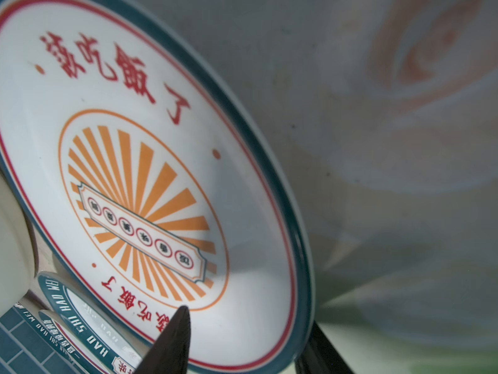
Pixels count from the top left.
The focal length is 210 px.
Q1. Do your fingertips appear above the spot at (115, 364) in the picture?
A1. Yes.

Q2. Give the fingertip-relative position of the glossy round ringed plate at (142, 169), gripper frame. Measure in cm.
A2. Left by 3.9 centimetres, then up by 5.6 centimetres, then forward by 2.3 centimetres.

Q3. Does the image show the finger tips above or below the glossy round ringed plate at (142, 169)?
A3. Below.

